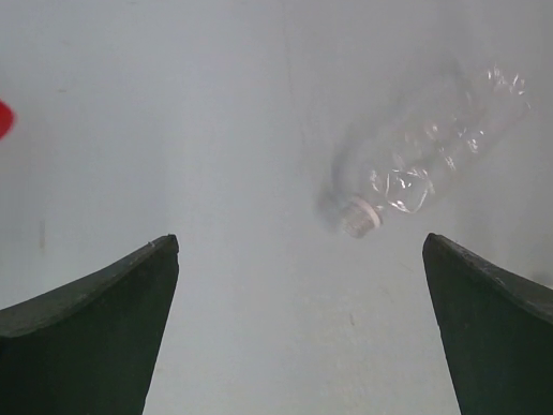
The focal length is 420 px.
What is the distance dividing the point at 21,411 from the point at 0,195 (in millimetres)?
272

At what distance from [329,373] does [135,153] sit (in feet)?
0.748

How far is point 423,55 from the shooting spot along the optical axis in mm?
391

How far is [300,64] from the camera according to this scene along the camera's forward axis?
0.360m

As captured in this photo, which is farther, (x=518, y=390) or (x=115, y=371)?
(x=115, y=371)

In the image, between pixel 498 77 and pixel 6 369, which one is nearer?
pixel 6 369

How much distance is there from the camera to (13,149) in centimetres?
30.3

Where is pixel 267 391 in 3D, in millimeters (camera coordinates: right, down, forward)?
(-6, 140, 322)

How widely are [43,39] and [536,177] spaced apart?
1.494ft

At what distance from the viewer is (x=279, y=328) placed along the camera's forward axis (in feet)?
1.083

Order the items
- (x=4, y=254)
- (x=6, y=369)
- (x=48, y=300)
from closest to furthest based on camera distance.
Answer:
1. (x=6, y=369)
2. (x=48, y=300)
3. (x=4, y=254)

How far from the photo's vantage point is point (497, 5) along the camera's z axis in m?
0.420

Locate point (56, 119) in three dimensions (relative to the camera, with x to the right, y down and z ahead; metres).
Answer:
(-0.159, -0.064, 0.311)

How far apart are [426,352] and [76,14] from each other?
393 millimetres

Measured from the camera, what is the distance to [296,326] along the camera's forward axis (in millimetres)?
333

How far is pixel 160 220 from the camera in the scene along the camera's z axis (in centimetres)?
31.9

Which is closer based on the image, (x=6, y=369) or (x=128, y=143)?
(x=6, y=369)

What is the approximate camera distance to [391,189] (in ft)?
1.201

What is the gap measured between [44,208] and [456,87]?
1.214 feet

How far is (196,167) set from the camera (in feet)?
1.083

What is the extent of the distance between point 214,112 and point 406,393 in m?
0.282

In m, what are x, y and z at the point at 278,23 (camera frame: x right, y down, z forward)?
(0.002, -0.161, 0.360)

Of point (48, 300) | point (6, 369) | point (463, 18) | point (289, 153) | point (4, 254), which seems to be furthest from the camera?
point (463, 18)
